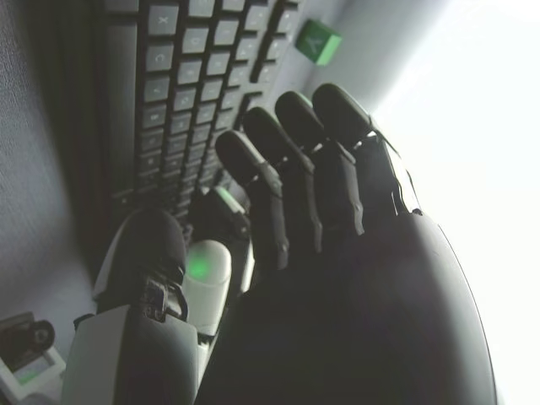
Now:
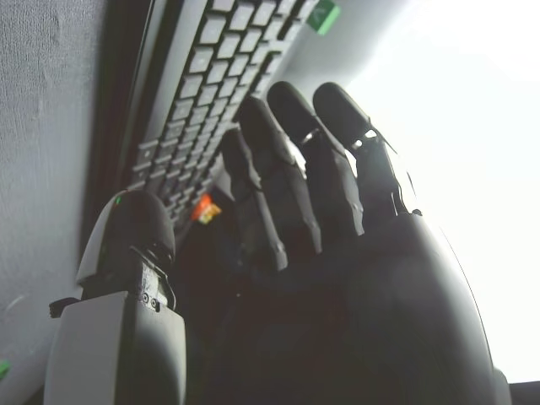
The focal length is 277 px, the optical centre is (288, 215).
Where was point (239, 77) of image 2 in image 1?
[213, 122]
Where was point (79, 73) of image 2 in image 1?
[31, 142]
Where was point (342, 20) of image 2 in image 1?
[353, 45]
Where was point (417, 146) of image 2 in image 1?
[448, 172]
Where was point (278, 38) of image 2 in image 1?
[251, 80]
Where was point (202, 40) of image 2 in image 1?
[146, 99]
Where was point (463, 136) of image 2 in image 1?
[504, 160]
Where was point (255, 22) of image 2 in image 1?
[209, 73]
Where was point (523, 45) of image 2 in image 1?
out of view
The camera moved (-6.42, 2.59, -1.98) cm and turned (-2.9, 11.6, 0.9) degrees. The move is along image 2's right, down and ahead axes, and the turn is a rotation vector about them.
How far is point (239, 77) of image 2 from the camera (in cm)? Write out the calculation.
Same point in image 1: (213, 122)
Lens distortion: small
Without the rotation = (213, 122) rotated by (2.9, -11.6, -0.9) degrees = (144, 99)
Shift in x = 144 - 239 = -95 px
Pixels from centre = 144 - 288 = -144 px
Depth = (focal length × move right - pixels from centre × move ahead) / shift = (277 × (-6.42) - (-144) × (-1.98)) / (-95) = (-1778.34 - 285.12) / (-95) = -2063.46 / (-95) = 21.7 cm
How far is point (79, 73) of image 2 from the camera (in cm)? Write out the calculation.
Same point in image 1: (31, 142)
Lens distortion: small
Without the rotation = (31, 142) rotated by (2.9, -11.6, -0.9) degrees = (-108, 111)
Shift in x = -108 - 79 = -187 px
Pixels from centre = -108 - 288 = -396 px
Depth = (focal length × move right - pixels from centre × move ahead) / shift = (277 × (-6.42) - (-396) × (-1.98)) / (-187) = (-1778.34 - 784.08) / (-187) = -2562.42 / (-187) = 13.7 cm
